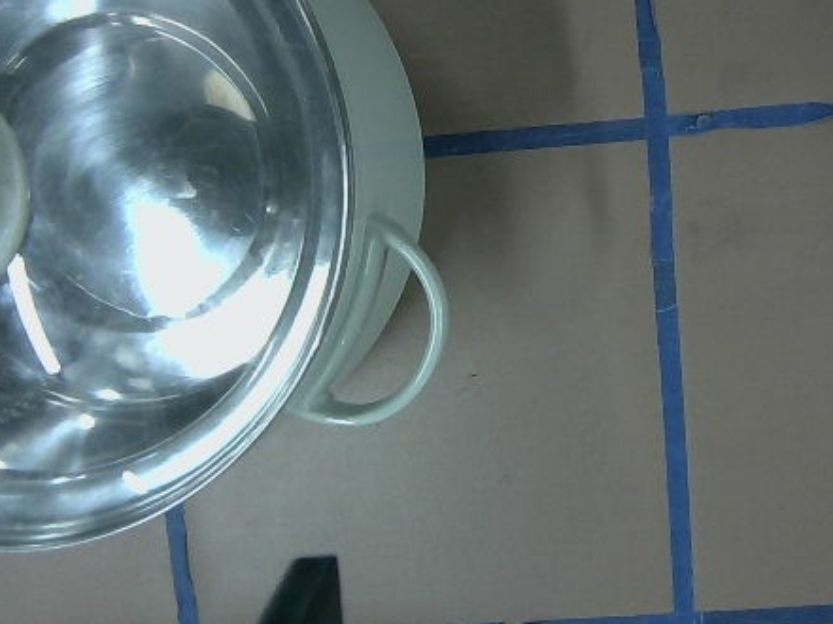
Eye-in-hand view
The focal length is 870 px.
Tell me the gap between the fingertips and the lid at pixel x=114, y=6.
A) 0.30 m
B) 0.17 m
C) 0.09 m
D) 0.53 m
Answer: A
